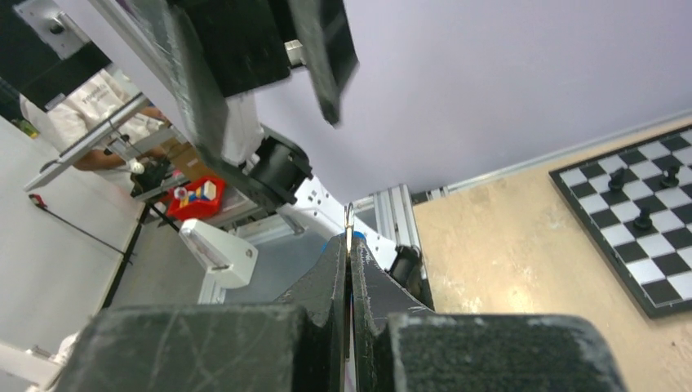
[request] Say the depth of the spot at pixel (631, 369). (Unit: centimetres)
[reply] 48.8 centimetres
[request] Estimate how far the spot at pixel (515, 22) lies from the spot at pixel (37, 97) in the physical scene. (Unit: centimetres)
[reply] 105.2 centimetres
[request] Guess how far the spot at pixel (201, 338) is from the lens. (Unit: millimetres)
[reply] 32 millimetres
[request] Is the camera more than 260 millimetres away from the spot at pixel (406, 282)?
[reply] Yes
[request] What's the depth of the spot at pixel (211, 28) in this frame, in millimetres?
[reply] 175 millimetres
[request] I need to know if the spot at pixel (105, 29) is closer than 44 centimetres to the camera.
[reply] No
